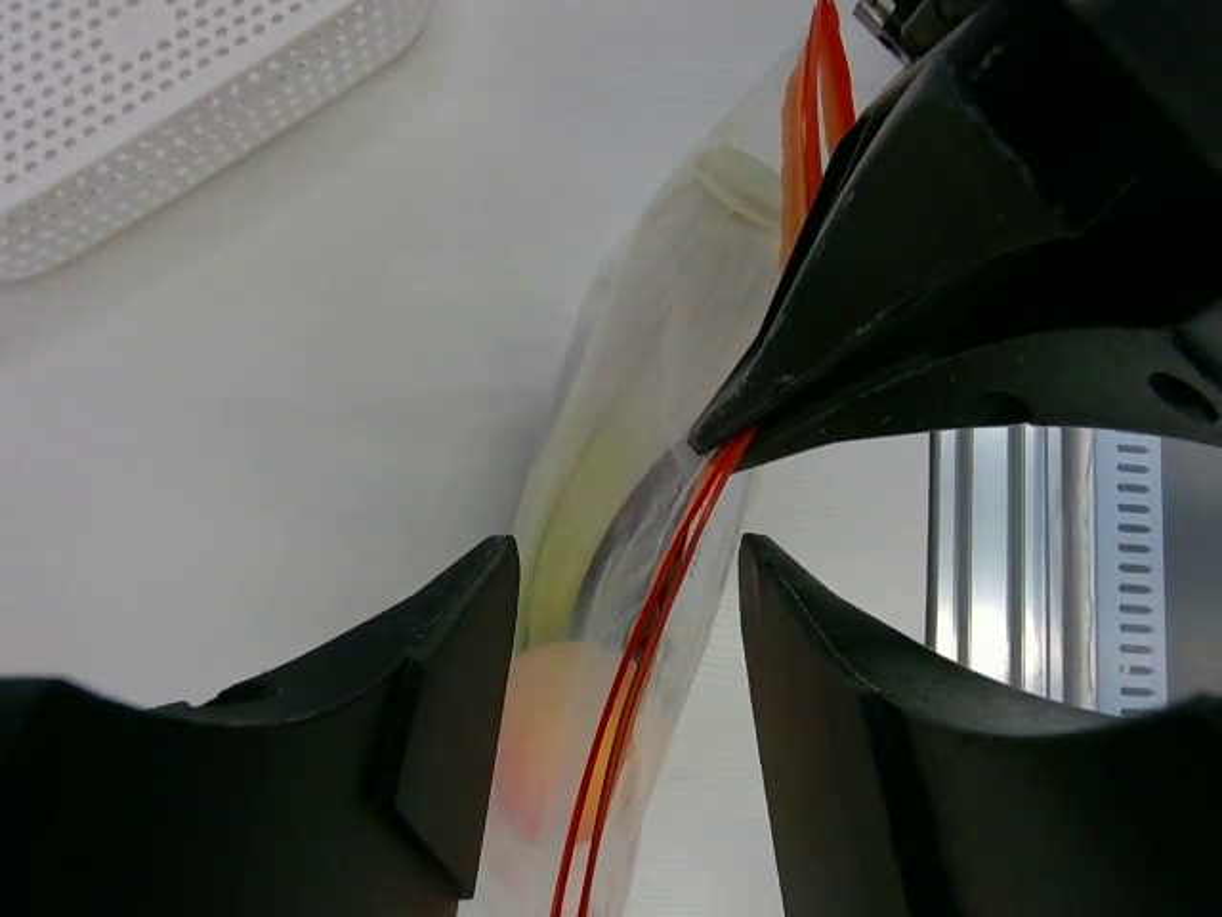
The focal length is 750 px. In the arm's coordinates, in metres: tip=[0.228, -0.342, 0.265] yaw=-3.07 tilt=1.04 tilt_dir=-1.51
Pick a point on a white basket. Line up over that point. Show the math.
White basket: at (111, 142)
Going straight down, the gripper lands at: (618, 576)
Error right in the image ≈ -0.220 m
Error up in the image ≈ 0.181 m
Image right, in the arm's axes = (cos(yaw), sin(yaw)) = (cos(-3.07), sin(-3.07)) = (-0.997, -0.072)
Image up, in the arm's axes = (-sin(yaw), cos(yaw)) = (0.072, -0.997)
Move = error right × image right + error up × image up = -0.220 × (-0.997, -0.072) + 0.181 × (0.072, -0.997) = (0.232, -0.165) m
Goal = tip + move = (0.228, -0.342) + (0.232, -0.165) = (0.460, -0.507) m
Distance to move = √(0.232² + (-0.165)²) = 0.285 m
Lined up already (within 0.02 m)? 0.285 ≥ 0.02, so no
